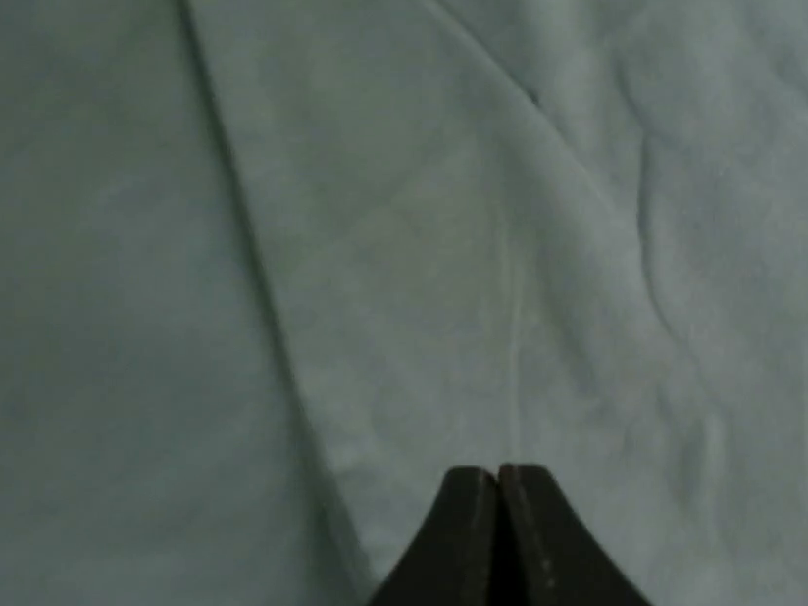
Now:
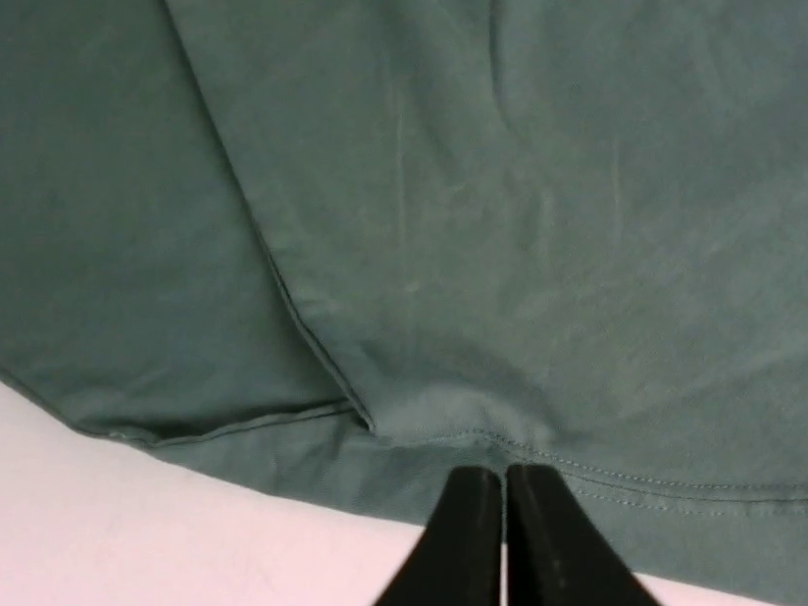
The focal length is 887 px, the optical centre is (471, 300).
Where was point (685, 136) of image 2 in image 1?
out of view
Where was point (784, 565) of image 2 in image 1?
out of view
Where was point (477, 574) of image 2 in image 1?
on the gripper
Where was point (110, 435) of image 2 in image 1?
out of view
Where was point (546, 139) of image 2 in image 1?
[712, 350]
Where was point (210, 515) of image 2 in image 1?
out of view
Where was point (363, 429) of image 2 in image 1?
out of view
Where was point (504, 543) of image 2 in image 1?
on the gripper
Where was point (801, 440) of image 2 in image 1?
out of view
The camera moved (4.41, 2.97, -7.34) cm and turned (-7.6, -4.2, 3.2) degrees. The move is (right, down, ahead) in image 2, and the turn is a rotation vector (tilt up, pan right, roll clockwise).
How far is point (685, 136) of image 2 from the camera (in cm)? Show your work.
Match in image 1: out of view, so can't triangulate
Depth ≈ 25.9 cm
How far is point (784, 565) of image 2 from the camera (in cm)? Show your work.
Match in image 1: out of view, so can't triangulate
Depth ≈ 24.4 cm
